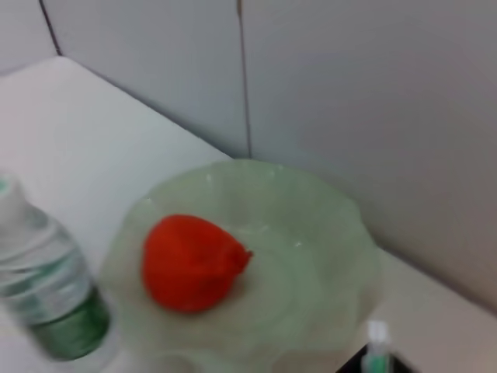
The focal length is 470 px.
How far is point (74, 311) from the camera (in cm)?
31.4
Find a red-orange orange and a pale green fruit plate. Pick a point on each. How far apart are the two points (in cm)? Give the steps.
Red-orange orange: at (189, 259), depth: about 36.2 cm
Pale green fruit plate: at (311, 233), depth: about 43.4 cm
Difference in the image plane: about 10.4 cm
Depth difference = 43.4 - 36.2 = 7.2 cm
Distance = sqrt(difference in the image plane^2 + depth difference^2) = sqrt(10.4^2 + 7.2^2) = 12.6 cm
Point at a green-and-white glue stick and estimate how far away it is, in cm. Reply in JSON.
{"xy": [378, 350], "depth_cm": 25.9}
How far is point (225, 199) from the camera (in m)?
0.453
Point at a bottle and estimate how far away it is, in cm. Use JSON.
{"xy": [46, 287], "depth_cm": 29.2}
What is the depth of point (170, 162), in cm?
54.9
